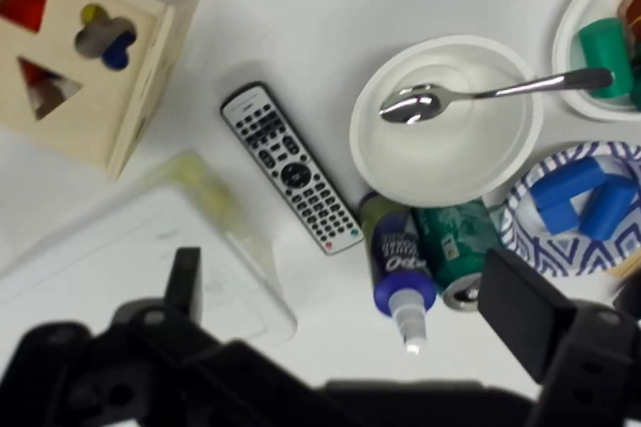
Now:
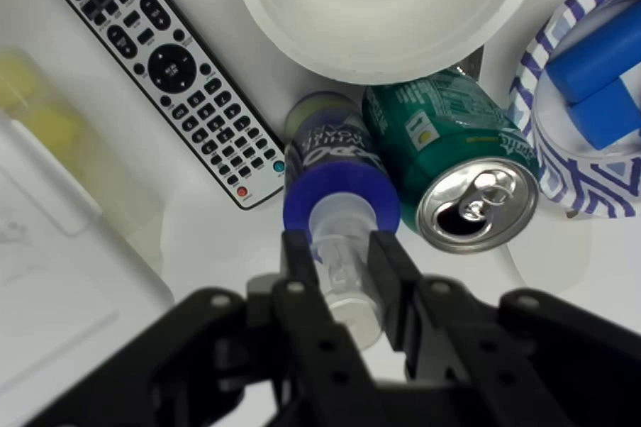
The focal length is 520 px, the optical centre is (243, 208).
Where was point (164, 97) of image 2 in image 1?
[288, 190]
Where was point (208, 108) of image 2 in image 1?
[315, 198]
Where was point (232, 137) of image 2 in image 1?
[327, 214]
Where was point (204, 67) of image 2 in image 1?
[316, 176]
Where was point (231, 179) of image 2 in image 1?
[323, 238]
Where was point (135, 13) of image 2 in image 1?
[277, 144]
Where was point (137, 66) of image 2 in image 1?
[274, 172]
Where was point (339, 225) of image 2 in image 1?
[407, 313]
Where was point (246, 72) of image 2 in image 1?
[339, 175]
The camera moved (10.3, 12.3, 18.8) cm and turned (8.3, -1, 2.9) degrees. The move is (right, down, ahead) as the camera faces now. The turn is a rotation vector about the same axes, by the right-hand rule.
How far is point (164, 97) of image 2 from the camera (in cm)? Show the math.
In image 1: (288, 190)
Lens distortion: small
With the camera's turn undone = (288, 190) rotated by (-8.3, 1, -2.9) degrees = (298, 263)
Parallax in y = 263 - 97 = 166 px
Pixels from centre = 263 - 208 = 55 px
Depth = (focal length * move down - pixels from centre * move ahead) / parallax = (520 * 12.3 - 55 * 18.8) / 166 = (6396 - 1034) / 166 = 5362 / 166 = 32.3 cm
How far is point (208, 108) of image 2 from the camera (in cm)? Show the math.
In image 1: (315, 198)
Lens distortion: small
With the camera's turn undone = (315, 198) rotated by (-8.3, 1, -2.9) degrees = (326, 270)
Parallax in y = 270 - 108 = 162 px
Pixels from centre = 270 - 208 = 62 px
Depth = (focal length * move down - pixels from centre * move ahead) / parallax = (520 * 12.3 - 62 * 18.8) / 162 = (6396 - 1165.6) / 162 = 5230.4 / 162 = 32.3 cm
